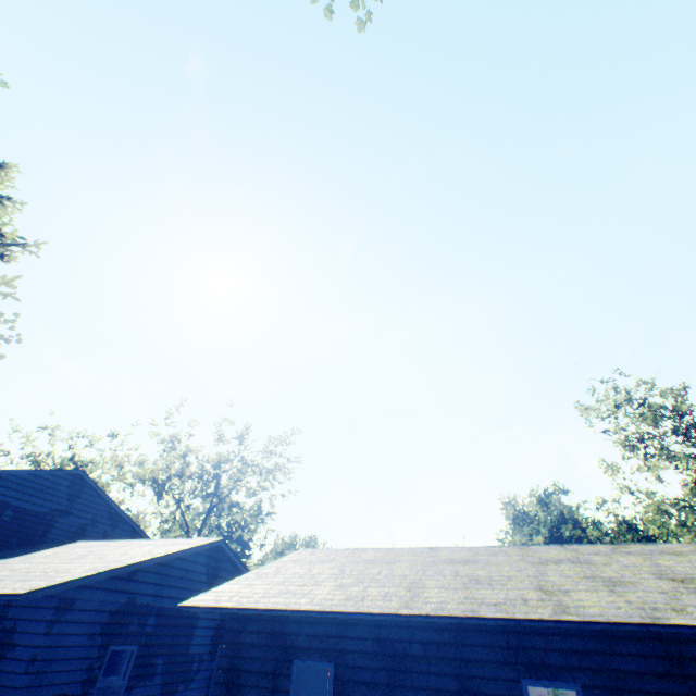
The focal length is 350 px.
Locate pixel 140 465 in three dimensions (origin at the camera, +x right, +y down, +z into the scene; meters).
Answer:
(-21.93, 12.49, 36.84)

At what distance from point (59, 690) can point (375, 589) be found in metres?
7.88

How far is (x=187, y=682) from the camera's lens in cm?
1160

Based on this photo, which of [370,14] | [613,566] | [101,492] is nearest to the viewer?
[613,566]

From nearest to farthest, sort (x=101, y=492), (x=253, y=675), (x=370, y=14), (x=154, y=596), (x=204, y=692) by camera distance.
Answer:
(x=253, y=675) < (x=154, y=596) < (x=204, y=692) < (x=370, y=14) < (x=101, y=492)

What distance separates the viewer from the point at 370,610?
734cm

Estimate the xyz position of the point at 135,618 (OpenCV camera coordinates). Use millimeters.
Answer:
(-6310, 8020, 10328)

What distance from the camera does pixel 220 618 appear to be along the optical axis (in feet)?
44.1

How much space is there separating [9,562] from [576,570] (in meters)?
17.3

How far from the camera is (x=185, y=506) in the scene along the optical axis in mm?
39062

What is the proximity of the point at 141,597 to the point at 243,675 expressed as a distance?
4.33 metres

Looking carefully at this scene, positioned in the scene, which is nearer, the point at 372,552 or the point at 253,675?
the point at 253,675

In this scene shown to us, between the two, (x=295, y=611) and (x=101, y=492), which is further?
(x=101, y=492)

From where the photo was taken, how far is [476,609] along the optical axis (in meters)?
6.98

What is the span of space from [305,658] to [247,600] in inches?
74.1

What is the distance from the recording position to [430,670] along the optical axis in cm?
743

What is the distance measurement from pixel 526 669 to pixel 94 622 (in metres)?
10.6

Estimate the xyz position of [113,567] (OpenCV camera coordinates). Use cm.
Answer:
(-637, 596, 946)

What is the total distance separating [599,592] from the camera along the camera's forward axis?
24.4ft

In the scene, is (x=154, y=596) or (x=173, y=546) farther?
(x=173, y=546)

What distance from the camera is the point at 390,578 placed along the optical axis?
9586 millimetres

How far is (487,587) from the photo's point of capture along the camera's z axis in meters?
8.22

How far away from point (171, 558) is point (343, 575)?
5.67 m
